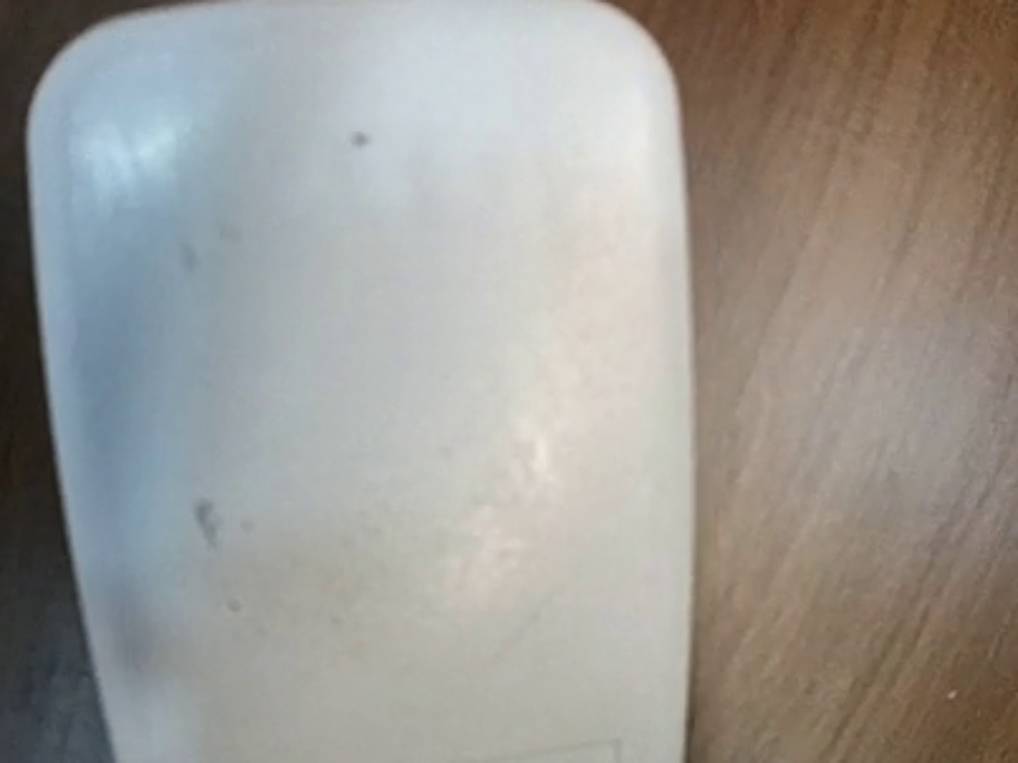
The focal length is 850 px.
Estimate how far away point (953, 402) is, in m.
0.09
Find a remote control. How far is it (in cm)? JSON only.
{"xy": [370, 445], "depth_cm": 6.2}
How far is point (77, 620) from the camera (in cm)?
9.1
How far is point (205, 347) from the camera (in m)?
0.06
